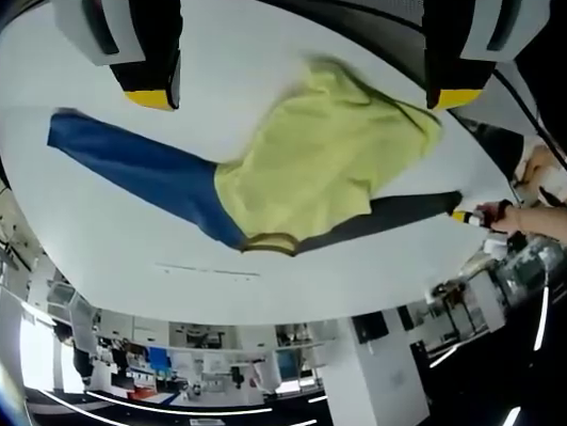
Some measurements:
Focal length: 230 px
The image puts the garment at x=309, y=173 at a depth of 13 inches.
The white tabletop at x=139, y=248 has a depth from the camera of 18 inches.
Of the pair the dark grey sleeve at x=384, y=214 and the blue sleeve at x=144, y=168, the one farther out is the dark grey sleeve.
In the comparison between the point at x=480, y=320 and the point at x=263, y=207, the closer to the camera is the point at x=263, y=207.
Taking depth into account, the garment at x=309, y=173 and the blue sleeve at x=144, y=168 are 10 inches apart.
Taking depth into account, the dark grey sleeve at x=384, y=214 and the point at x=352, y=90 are 13 inches apart.
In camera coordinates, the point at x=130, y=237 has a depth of 16 inches.
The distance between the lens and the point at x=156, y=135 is 10 inches.
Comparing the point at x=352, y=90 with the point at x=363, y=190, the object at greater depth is the point at x=363, y=190.
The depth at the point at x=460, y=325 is 169 inches.
